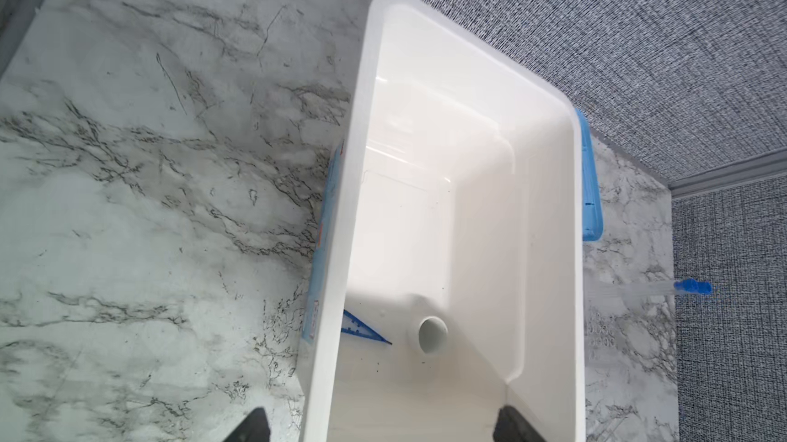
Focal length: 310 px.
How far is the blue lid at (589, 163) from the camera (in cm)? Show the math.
Real size ≈ 22.3 cm
Edges: (587, 121), (593, 241)
Apparent size = √((593 - 587)² + (241 - 121)²) = 120 px
Depth = focal length × real size / apparent size = 310 × 22.3 / 120 = 57.6 cm
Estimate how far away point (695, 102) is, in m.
0.577
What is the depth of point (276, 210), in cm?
33.8
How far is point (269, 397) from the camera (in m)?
0.311
